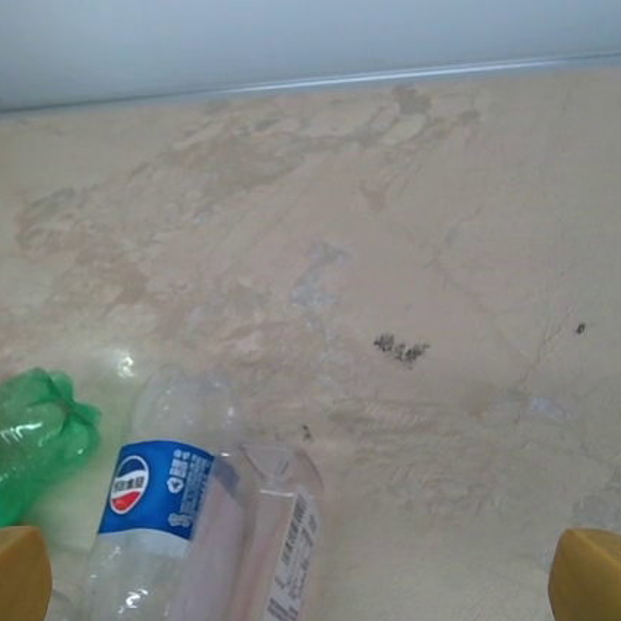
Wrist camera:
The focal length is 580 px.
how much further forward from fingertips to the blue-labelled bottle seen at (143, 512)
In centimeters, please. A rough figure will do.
12 centimeters
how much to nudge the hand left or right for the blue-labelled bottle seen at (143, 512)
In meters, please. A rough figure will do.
left: 0.07 meters
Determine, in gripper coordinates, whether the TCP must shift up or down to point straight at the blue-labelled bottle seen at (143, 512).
down
